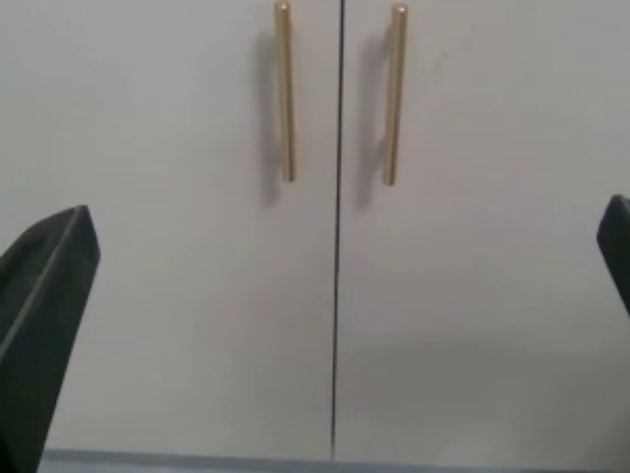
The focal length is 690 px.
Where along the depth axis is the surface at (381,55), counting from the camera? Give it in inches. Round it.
about 20 in
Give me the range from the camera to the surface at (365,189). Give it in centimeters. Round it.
about 58 cm
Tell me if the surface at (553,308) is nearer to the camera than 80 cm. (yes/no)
yes
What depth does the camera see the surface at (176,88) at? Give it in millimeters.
about 530 mm
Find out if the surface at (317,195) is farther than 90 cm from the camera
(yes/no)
no
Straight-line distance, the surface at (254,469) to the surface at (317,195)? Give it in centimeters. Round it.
about 52 cm
